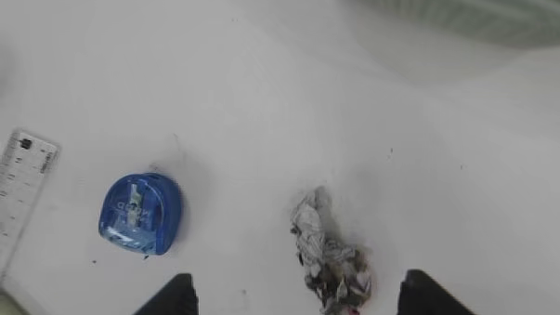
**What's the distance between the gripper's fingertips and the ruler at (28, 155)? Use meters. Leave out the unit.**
0.205

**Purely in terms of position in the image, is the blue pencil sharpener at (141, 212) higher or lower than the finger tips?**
higher

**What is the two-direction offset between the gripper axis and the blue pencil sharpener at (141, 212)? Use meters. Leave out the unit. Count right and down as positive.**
(-0.075, 0.032)

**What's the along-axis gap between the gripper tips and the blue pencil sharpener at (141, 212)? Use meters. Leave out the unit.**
0.106

